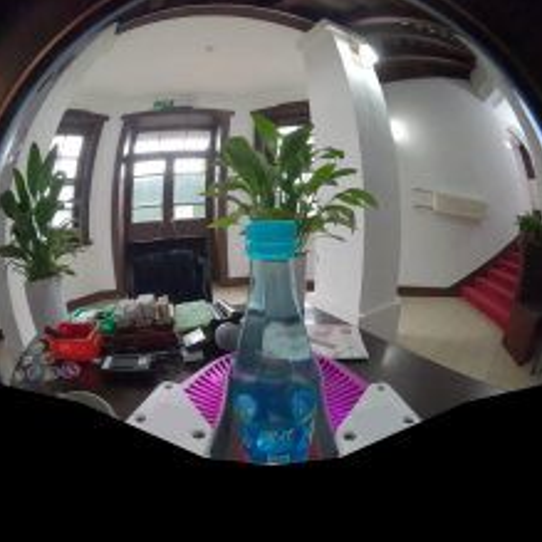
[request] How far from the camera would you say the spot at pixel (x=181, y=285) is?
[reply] 88 centimetres
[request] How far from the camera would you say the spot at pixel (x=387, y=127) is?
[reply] 108 centimetres
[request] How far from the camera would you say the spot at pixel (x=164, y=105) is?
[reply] 248 centimetres
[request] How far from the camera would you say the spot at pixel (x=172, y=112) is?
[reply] 253 centimetres
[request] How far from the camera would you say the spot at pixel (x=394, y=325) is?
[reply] 129 centimetres
